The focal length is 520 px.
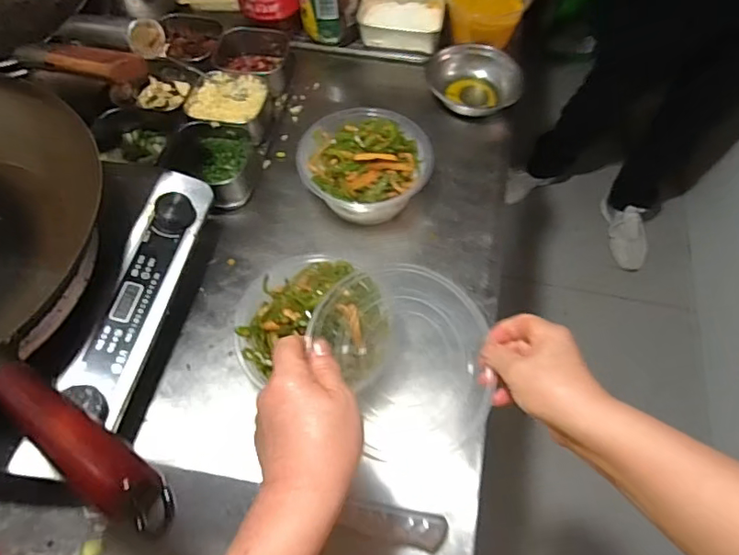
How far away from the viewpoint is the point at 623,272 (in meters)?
1.508

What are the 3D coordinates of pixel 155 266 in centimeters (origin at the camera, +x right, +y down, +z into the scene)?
(-22.2, -1.2, 57.2)

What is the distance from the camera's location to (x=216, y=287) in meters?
0.638

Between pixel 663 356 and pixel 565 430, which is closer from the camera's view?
pixel 565 430

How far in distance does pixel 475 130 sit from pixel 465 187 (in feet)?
0.411

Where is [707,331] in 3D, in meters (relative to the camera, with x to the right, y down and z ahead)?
(0.952, 0.151, 1.371)

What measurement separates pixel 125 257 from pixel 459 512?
0.427 meters

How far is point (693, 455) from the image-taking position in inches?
12.19

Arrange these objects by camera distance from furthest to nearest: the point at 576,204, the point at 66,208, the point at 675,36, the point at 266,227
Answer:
the point at 576,204 → the point at 675,36 → the point at 266,227 → the point at 66,208

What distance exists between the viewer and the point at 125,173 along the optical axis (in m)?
0.611

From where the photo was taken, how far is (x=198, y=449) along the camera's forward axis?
547 mm

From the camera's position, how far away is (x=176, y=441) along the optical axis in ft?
1.802

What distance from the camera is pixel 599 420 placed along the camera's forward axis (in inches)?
13.54

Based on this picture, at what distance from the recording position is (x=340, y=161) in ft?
2.061

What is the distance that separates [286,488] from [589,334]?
52.90 inches

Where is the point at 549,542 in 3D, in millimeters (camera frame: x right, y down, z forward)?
(406, 594, 1135)

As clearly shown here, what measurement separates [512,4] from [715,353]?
3.598 feet

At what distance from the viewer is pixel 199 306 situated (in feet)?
2.048

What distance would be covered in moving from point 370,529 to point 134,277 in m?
0.343

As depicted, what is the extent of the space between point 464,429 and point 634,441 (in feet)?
0.751

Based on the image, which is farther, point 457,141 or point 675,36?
point 675,36

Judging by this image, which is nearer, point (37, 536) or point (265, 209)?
point (37, 536)

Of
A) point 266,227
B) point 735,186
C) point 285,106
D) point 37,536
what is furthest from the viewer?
point 735,186
